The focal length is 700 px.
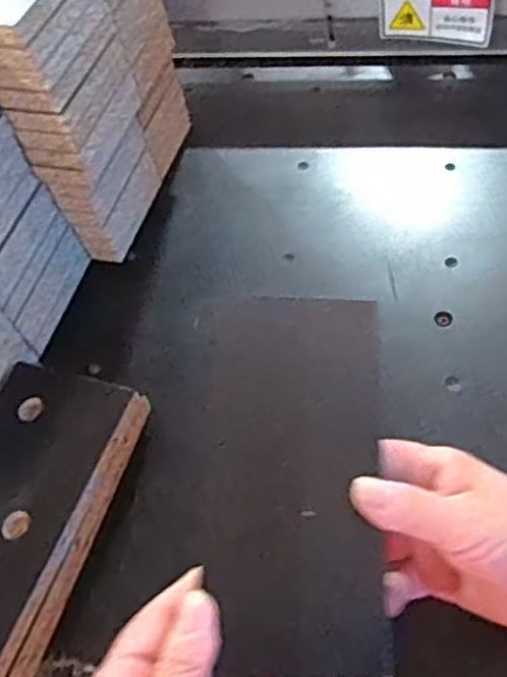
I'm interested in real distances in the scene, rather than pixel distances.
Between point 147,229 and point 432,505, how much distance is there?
365 mm

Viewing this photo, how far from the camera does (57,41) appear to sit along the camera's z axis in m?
0.43

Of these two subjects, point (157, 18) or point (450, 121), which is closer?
point (157, 18)

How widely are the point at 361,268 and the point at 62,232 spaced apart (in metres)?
0.23

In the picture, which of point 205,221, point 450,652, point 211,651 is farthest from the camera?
point 205,221

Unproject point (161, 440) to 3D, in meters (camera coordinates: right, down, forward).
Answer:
(-0.061, 0.067, 0.499)

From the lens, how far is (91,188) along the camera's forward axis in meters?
0.50

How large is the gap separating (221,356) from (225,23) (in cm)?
33.7

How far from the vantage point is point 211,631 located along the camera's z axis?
12.94 inches

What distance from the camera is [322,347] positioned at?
1.699ft

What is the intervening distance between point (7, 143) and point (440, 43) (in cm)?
39.1

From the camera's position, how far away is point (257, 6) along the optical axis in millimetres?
631

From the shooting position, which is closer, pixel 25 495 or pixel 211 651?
pixel 211 651

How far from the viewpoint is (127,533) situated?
473 millimetres

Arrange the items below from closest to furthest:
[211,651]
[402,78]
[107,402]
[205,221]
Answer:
[211,651]
[107,402]
[205,221]
[402,78]

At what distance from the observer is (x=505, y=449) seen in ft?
1.47

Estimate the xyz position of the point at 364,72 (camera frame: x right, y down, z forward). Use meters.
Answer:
(0.111, -0.267, 0.671)

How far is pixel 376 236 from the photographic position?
0.56m

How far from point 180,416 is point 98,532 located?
0.09 metres

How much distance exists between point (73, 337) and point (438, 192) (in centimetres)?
31.3

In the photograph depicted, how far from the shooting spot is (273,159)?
62.1 centimetres

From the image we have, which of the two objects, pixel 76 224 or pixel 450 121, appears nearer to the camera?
pixel 76 224

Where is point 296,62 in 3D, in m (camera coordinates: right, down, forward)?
(0.042, -0.274, 0.669)
